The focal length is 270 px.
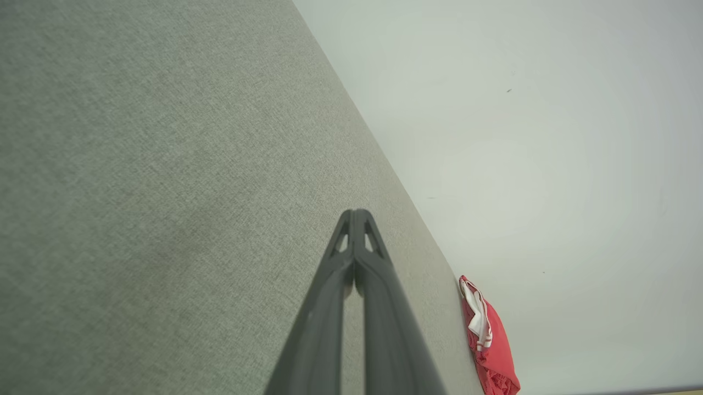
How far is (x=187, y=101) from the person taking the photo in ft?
0.480

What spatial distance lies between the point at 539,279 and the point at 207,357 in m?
0.901

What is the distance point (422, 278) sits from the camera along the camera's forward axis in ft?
1.128

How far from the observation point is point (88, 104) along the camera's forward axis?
0.110 meters

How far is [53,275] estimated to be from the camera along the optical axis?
9.1 cm

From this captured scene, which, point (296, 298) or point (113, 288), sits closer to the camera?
point (113, 288)

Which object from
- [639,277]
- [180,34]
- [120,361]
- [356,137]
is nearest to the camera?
[120,361]

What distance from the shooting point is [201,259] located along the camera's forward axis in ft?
0.432

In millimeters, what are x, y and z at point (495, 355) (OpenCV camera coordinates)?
(244, 277, 432)

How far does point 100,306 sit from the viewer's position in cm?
9.9

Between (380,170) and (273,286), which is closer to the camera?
(273,286)

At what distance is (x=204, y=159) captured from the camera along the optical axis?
0.145 meters

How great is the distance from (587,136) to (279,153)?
61.9cm

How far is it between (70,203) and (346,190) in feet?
0.610

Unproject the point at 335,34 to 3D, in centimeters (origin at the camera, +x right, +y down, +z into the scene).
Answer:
(-2.7, -30.1, 50.8)

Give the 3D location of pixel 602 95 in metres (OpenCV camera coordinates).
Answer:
(0.462, -0.174, 0.462)

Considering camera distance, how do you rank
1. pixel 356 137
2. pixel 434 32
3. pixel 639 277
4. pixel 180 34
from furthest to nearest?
pixel 639 277 → pixel 434 32 → pixel 356 137 → pixel 180 34

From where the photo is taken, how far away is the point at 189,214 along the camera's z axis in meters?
0.133

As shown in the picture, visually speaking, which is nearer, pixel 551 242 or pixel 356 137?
pixel 356 137

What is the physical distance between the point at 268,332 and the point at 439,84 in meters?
0.522

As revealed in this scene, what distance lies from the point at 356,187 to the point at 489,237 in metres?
0.587

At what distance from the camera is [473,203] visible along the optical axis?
659mm

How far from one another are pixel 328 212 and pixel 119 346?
5.76 inches
